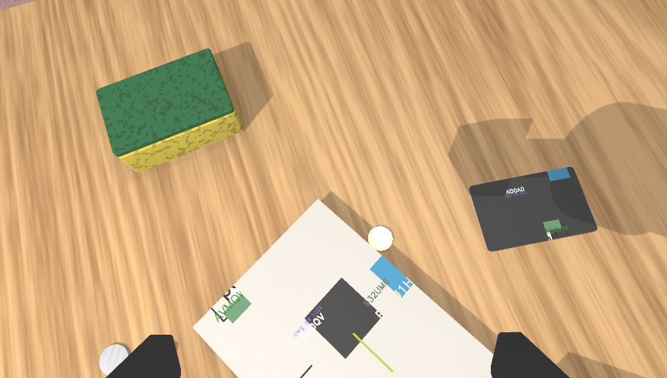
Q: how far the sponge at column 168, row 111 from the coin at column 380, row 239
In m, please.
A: 0.190
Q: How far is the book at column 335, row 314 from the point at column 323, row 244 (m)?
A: 0.051
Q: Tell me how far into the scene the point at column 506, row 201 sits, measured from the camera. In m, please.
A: 0.348
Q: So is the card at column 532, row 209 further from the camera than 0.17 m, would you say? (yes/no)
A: yes
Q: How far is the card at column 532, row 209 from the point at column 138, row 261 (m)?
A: 0.309
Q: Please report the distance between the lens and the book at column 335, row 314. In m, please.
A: 0.311
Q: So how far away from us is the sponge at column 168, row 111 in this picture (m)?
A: 0.342
